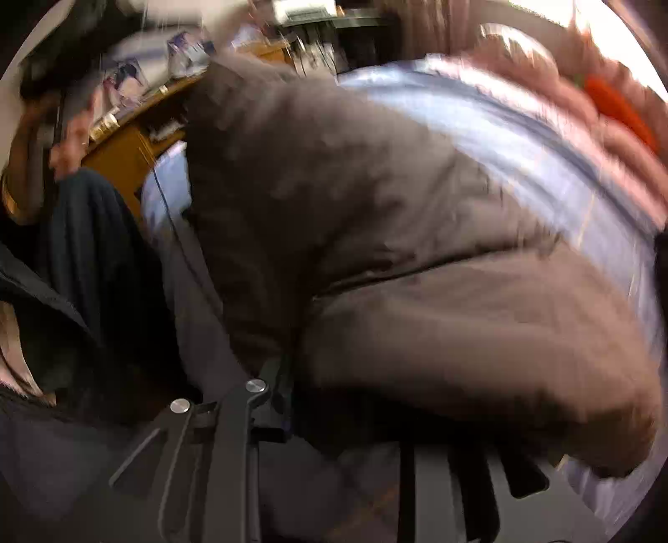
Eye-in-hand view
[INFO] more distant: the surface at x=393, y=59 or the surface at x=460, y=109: The surface at x=393, y=59.
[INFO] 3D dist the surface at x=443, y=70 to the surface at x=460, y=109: 41.1 cm.
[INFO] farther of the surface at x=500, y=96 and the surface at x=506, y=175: The surface at x=500, y=96.
